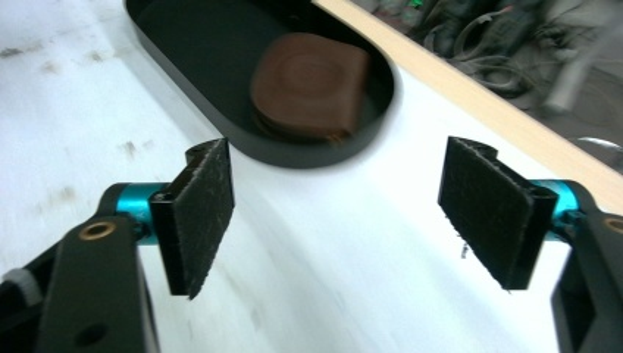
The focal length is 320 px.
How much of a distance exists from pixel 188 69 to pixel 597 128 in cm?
149.8

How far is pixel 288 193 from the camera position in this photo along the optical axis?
0.739ft

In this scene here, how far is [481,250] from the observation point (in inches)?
3.61

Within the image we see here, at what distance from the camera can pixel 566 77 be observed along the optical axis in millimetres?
1252

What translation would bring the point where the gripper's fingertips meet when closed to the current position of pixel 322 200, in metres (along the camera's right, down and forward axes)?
(-0.001, 0.011, 0.112)

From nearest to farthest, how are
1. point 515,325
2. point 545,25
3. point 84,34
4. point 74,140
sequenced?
1. point 515,325
2. point 74,140
3. point 84,34
4. point 545,25

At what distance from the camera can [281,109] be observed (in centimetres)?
23.1

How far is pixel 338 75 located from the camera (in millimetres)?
253

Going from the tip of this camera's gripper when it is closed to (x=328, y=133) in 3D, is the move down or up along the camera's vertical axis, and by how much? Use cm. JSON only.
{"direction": "up", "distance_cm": 3.7}

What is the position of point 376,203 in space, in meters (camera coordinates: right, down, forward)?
(0.046, 0.019, 0.226)

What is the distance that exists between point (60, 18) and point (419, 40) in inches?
52.11

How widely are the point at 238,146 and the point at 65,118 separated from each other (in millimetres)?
141

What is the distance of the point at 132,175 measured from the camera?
0.735 feet

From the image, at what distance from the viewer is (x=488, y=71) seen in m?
1.326

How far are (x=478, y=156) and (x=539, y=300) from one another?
0.161 metres

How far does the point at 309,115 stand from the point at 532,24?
1.470m

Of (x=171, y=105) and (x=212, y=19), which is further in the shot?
(x=212, y=19)

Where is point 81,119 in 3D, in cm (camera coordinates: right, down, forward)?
(-18.0, -4.4, 24.9)

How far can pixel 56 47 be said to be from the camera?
29.5 centimetres

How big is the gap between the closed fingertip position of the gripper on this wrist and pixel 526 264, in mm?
58

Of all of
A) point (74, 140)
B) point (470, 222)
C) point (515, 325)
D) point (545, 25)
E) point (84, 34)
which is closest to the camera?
point (470, 222)

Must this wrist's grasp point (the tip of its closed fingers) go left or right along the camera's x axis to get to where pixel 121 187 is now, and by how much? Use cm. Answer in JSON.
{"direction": "left", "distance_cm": 6.0}

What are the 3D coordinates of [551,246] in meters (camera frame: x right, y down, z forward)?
(0.164, 0.048, 0.216)

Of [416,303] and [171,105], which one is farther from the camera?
[171,105]

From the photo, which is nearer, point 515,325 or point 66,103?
point 515,325

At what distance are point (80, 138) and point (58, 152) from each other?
1.7 cm

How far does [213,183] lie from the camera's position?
9.3 centimetres
